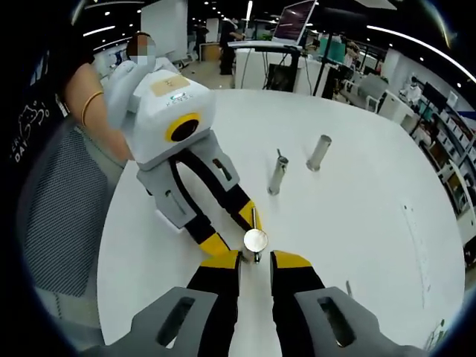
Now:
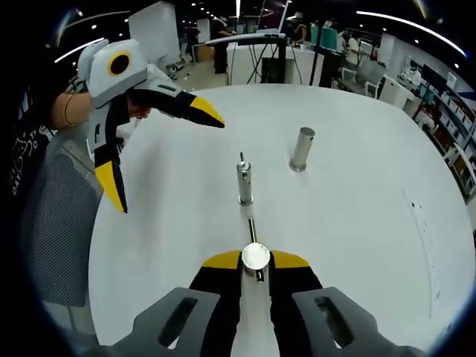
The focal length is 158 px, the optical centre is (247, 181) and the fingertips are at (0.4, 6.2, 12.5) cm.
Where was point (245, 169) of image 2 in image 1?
[284, 162]
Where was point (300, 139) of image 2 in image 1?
[320, 144]
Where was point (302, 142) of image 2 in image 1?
[321, 147]
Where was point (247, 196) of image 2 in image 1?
[276, 186]
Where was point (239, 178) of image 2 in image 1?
[277, 169]
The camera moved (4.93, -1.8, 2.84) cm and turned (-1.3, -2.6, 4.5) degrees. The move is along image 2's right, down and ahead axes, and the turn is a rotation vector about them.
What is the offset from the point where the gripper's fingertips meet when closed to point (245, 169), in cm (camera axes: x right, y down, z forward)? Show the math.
In image 1: (284, 162)
Lens distortion: small
Corrected for the turn = (284, 162) rotated by (1.3, 2.6, -4.5) degrees = (290, 155)
Shift in x = 290 - 245 = 45 px
Pixels from centre = 290 - 247 = 43 px
Depth = (focal length · move right - pixels from centre · move ahead) / shift = (158 · 4.93 - 43 · 2.84) / 45 = (778.94 - 122.12) / 45 = 656.82 / 45 = 14.6 cm
Right of the camera = (x - centre x) · depth / focal length = (245 - 247) · 14.6 / 158 = -0.2 cm
Down from the camera = (y - centre y) · depth / focal length = (169 - 181) · 14.6 / 158 = -1.1 cm
From the fingertips = (right, down, depth) - fingertips = (-0.2, -1.1, 14.6) - (0.4, 6.2, 12.5) = (-0.6, -7.3, 2.1) cm
Between the fingers? no
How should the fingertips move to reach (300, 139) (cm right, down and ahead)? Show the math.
In image 1: (320, 144)
Lens distortion: too large to triangulate
Depth by eye ≈ 18.5 cm
Right of the camera ≈ 6.6 cm
Down from the camera ≈ -5.3 cm
From the fingertips = (right, down, depth) - fingertips = (6.6, -5.3, 18.5) - (0.4, 6.2, 12.5) = (6.2, -11.5, 6.0) cm
Between the fingers? no
